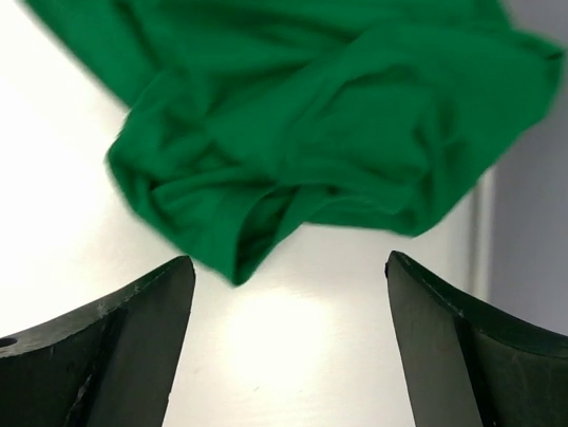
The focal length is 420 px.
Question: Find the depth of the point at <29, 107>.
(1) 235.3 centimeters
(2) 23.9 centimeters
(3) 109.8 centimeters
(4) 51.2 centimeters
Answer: (2) 23.9 centimeters

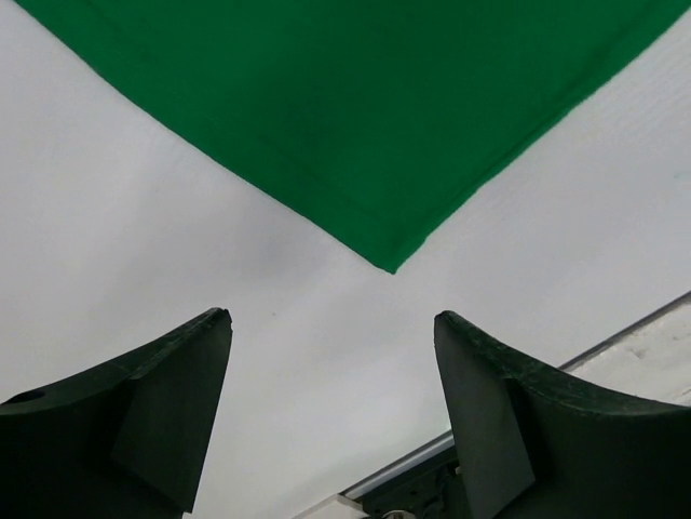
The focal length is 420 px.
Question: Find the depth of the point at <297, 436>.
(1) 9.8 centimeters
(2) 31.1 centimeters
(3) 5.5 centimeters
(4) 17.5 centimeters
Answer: (2) 31.1 centimeters

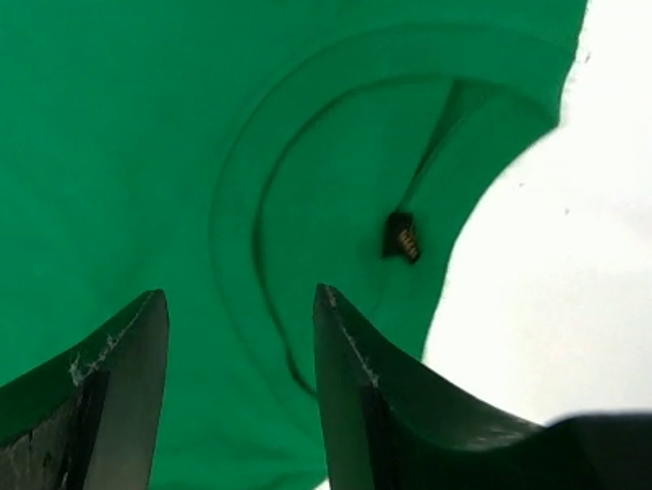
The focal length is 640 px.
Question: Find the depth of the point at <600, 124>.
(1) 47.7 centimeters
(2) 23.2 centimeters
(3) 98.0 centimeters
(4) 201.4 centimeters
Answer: (2) 23.2 centimeters

